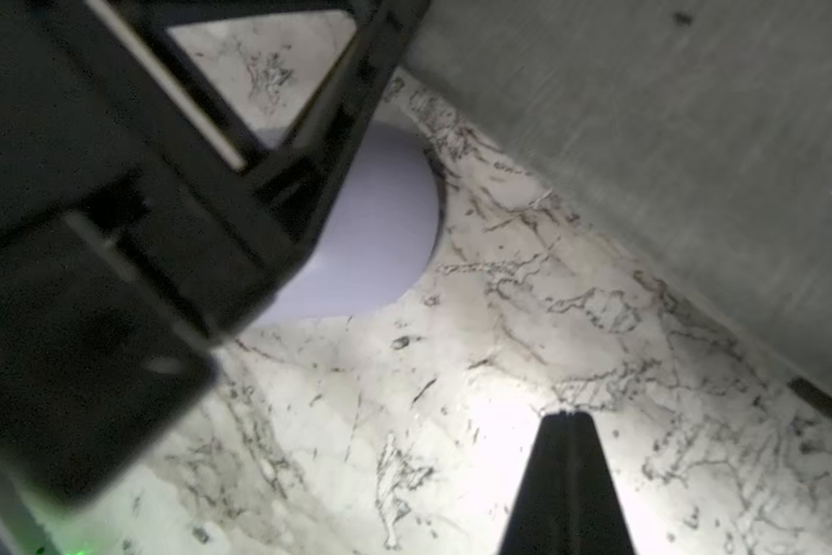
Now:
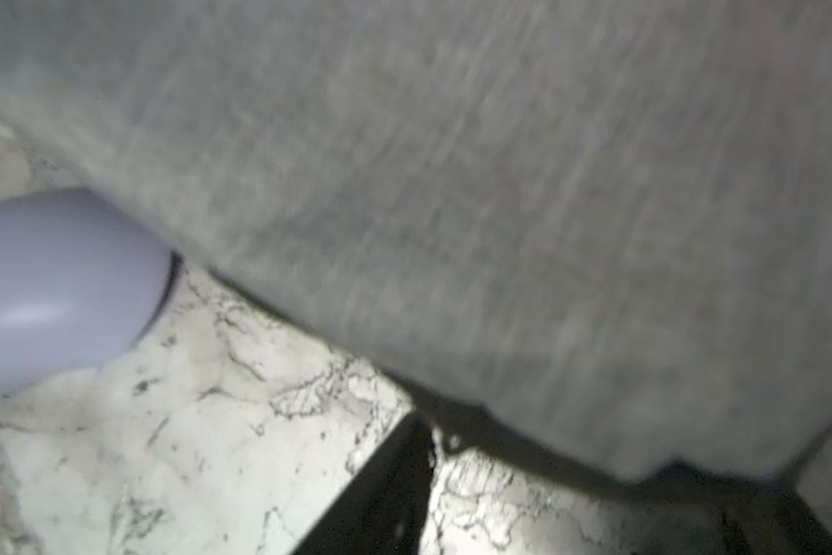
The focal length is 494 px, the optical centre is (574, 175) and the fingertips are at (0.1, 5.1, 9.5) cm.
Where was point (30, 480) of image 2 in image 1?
[283, 408]
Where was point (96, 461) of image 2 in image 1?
[356, 405]
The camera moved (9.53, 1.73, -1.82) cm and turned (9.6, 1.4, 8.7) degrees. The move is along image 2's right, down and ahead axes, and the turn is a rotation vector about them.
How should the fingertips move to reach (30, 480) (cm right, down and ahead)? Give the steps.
Match in image 1: (283, 408)
Lens distortion: small
Corrected for the turn = (283, 408) rotated by (-9.6, -1.4, -8.7) degrees = (283, 573)
Shift in x = 283 - 30 = 253 px
Pixels from centre = 283 - 574 = -291 px
Depth = (focal length × move right - pixels from centre × move ahead) / shift = (494 × 9.53 - (-291) × (-1.82)) / 253 = (4707.82 - 529.62) / 253 = 4178.2 / 253 = 16.5 cm
Right of the camera ≈ -18.2 cm
Down from the camera ≈ 9.5 cm
Offset = (right, down, depth) - fingertips = (-18.2, 9.5, 16.5) - (0.1, 5.1, 9.5) = (-18.3, 4.4, 7.0) cm
Would the fingertips close on that exact spot? no
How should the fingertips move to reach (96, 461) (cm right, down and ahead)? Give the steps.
Match in image 1: (356, 405)
Lens distortion: small
Corrected for the turn = (356, 405) rotated by (-9.6, -1.4, -8.7) degrees = (366, 555)
Shift in x = 366 - 96 = 270 px
Pixels from centre = 366 - 574 = -208 px
Depth = (focal length × move right - pixels from centre × move ahead) / shift = (494 × 9.53 - (-208) × (-1.82)) / 270 = (4707.82 - 378.56) / 270 = 4329.26 / 270 = 16.0 cm
Right of the camera ≈ -15.5 cm
Down from the camera ≈ 8.7 cm
Offset = (right, down, depth) - fingertips = (-15.5, 8.7, 16.0) - (0.1, 5.1, 9.5) = (-15.6, 3.6, 6.5) cm
Would the fingertips close on that exact spot? no
